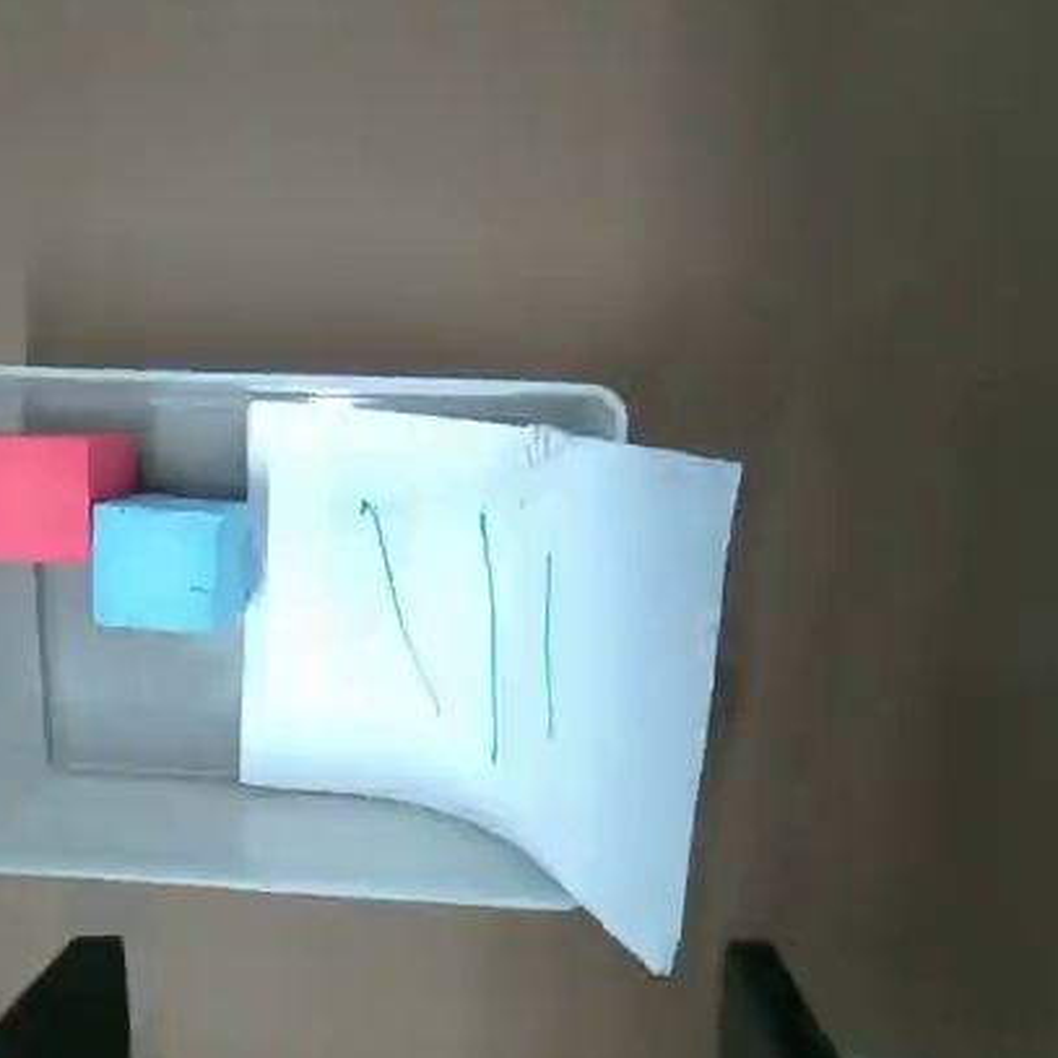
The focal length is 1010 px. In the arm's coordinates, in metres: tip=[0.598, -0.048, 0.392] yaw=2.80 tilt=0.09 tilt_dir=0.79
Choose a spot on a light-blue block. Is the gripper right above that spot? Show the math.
Light-blue block: at (172, 565)
Going straight down, the gripper lands at: (507, 572)
Offset right in the picture ≈ -0.160 m
Offset up in the picture ≈ 0.012 m
Picture right, in the arm's axes = (cos(yaw), sin(yaw)) = (cos(2.80), sin(2.80)) = (-0.942, 0.335)
Picture up, in the arm's axes = (-sin(yaw), cos(yaw)) = (-0.335, -0.942)
Move = offset right * picture right + offset up * picture up = -0.160 * (-0.942, 0.335) + 0.012 * (-0.335, -0.942) = (0.147, -0.065) m
Goal = tip + move = (0.598, -0.048) + (0.147, -0.065) = (0.745, -0.113) m
Distance to move = sqrt(0.147^2 + (-0.065)^2) = 0.161 m
Lined up (within 0.02 m)? 0.161 >= 0.02, so no
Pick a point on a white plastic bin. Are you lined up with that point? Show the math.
White plastic bin: at (232, 861)
Going straight down, the gripper lands at: (507, 572)
Offset right in the picture ≈ -0.132 m
Offset up in the picture ≈ -0.133 m
Picture right, in the arm's axes = (cos(yaw), sin(yaw)) = (cos(2.80), sin(2.80)) = (-0.942, 0.335)
Picture up, in the arm's axes = (-sin(yaw), cos(yaw)) = (-0.335, -0.942)
Move = offset right * picture right + offset up * picture up = -0.132 * (-0.942, 0.335) + (-0.133) * (-0.335, -0.942) = (0.169, 0.081) m
Goal = tip + move = (0.598, -0.048) + (0.169, 0.081) = (0.767, 0.033) m
Distance to move = sqrt(0.169^2 + 0.081^2) = 0.187 m
Lined up (within 0.02 m)? 0.187 >= 0.02, so no
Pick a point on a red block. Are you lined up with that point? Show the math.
Red block: at (50, 497)
Going straight down, the gripper lands at: (507, 572)
Offset right in the picture ≈ -0.217 m
Offset up in the picture ≈ 0.045 m
Picture right, in the arm's axes = (cos(yaw), sin(yaw)) = (cos(2.80), sin(2.80)) = (-0.942, 0.335)
Picture up, in the arm's axes = (-sin(yaw), cos(yaw)) = (-0.335, -0.942)
Move = offset right * picture right + offset up * picture up = -0.217 * (-0.942, 0.335) + 0.045 * (-0.335, -0.942) = (0.189, -0.115) m
Goal = tip + move = (0.598, -0.048) + (0.189, -0.115) = (0.787, -0.163) m
Distance to move = sqrt(0.189^2 + (-0.115)^2) = 0.221 m
Lined up (within 0.02 m)? 0.221 >= 0.02, so no
